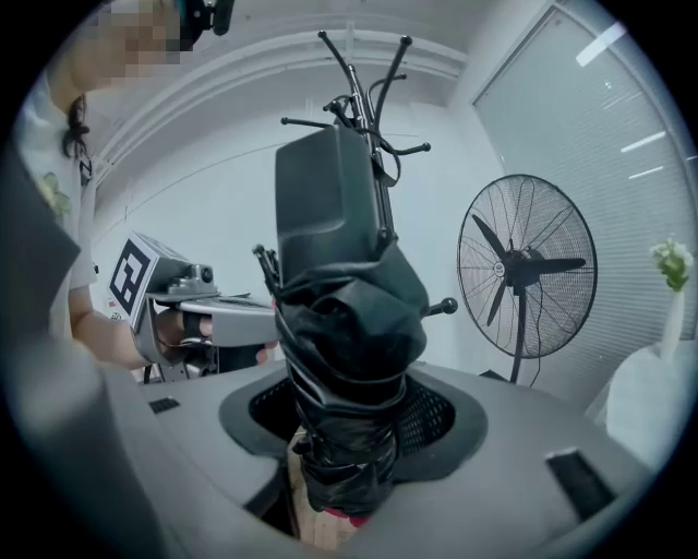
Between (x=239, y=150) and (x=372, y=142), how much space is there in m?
1.509

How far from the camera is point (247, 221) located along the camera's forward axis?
105.4 centimetres

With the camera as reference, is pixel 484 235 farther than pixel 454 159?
No

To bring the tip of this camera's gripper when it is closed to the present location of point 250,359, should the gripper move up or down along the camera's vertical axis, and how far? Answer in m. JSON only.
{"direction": "down", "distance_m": 0.038}

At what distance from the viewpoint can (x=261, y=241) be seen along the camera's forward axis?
1055mm

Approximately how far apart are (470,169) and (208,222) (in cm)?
221.3

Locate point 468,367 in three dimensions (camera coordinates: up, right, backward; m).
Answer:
(-0.752, 0.988, -1.098)

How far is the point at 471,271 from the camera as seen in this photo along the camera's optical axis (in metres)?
0.849

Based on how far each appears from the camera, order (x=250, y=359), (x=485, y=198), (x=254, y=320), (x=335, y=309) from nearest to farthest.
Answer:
(x=335, y=309)
(x=254, y=320)
(x=250, y=359)
(x=485, y=198)

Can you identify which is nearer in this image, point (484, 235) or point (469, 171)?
point (484, 235)

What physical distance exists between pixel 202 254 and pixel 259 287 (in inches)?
23.58

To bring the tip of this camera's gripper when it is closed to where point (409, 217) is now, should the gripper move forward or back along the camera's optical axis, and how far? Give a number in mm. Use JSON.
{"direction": "forward", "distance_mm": 987}

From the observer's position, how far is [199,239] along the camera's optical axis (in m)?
1.042

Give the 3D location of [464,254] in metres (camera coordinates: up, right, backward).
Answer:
(0.139, 0.706, -0.896)

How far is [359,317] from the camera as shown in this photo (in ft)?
0.200

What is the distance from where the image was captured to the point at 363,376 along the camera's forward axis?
0.066m

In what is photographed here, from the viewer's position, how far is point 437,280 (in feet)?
3.611

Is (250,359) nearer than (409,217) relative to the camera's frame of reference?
Yes

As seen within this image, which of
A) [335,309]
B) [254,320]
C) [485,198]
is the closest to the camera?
[335,309]

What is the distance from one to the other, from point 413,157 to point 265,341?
1507 mm

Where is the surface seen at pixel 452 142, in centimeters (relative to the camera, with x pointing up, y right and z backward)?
(119.3, 90.2, -107.0)

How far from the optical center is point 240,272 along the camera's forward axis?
1050 millimetres

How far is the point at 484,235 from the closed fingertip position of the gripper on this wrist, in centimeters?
95.5

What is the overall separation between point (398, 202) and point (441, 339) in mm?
1052

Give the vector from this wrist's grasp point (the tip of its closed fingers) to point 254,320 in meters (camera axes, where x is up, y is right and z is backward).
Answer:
(0.019, -0.069, -0.012)

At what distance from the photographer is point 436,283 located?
1.101 meters

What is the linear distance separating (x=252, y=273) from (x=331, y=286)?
119.4 centimetres
